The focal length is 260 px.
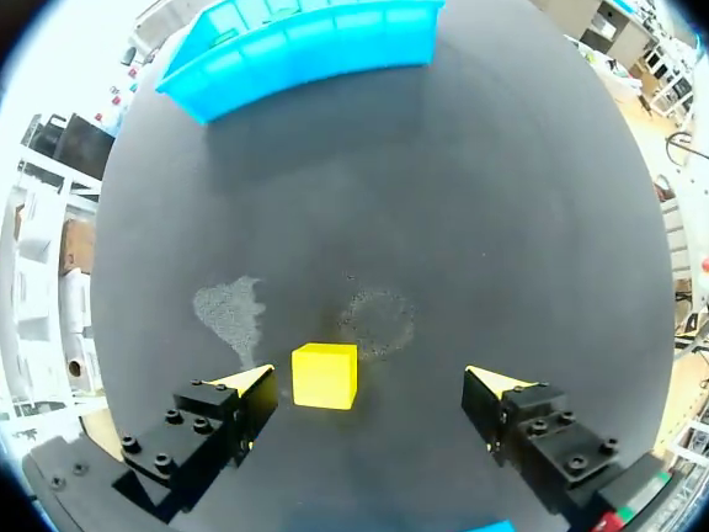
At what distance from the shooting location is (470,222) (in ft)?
0.489

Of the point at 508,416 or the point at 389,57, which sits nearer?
the point at 508,416

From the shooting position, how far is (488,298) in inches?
5.59

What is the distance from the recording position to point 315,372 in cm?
12.1

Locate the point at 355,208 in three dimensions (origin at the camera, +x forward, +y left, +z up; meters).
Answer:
(0.160, 0.000, 0.036)

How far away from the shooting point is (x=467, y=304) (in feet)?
0.470

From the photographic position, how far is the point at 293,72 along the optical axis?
16.2 cm

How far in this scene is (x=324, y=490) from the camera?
137 millimetres

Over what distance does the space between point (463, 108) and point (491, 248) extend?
111mm

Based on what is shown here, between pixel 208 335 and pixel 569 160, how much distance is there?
31.2cm

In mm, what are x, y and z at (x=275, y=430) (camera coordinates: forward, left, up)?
(149, 57, -114)

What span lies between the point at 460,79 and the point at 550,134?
0.291ft

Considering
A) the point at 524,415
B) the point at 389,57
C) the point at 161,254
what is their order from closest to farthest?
the point at 524,415, the point at 389,57, the point at 161,254

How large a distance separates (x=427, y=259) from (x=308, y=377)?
95 mm

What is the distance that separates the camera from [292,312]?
0.516ft

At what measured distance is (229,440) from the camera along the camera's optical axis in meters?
0.061

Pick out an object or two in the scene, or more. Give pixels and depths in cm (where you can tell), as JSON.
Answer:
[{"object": "yellow cube", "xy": [326, 374], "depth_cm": 12.0}, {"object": "blue bin", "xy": [302, 31]}]

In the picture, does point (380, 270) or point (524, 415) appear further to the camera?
point (380, 270)
